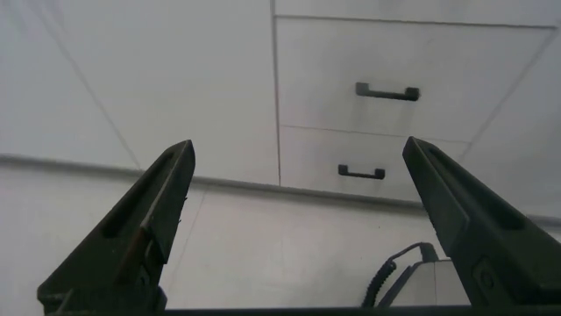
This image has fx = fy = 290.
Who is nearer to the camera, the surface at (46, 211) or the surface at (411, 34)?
Pretty sure it's the surface at (411, 34).
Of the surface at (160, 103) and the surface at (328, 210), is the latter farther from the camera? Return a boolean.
true
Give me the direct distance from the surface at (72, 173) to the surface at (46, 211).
Around 13.4 centimetres.
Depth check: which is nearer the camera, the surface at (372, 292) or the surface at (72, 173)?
The surface at (372, 292) is nearer.
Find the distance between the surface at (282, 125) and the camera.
Around 54.1 centimetres.
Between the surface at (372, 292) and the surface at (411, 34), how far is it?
The distance is about 49.9 centimetres.
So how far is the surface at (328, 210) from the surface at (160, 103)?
They're about 49.3 centimetres apart.
